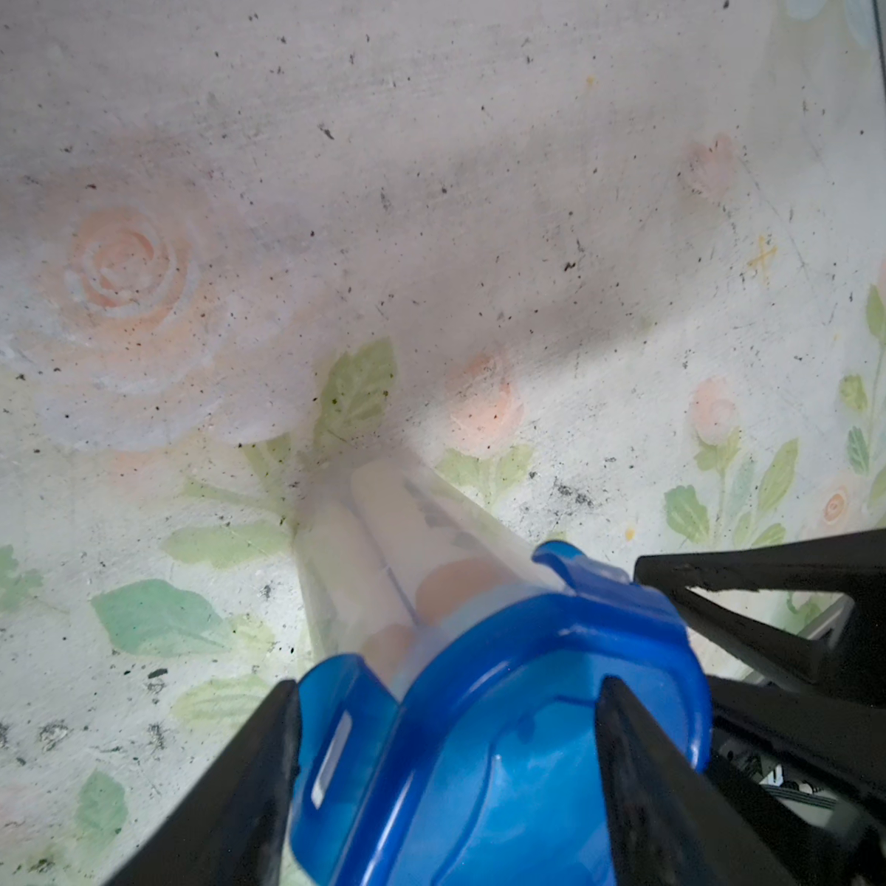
Operator: What tool-frame translation puts the tip on the blue lid in cm? Roughly is fine. Don't use digits.
Robot: left by zero centimetres, then down by one centimetre, then back by one centimetre
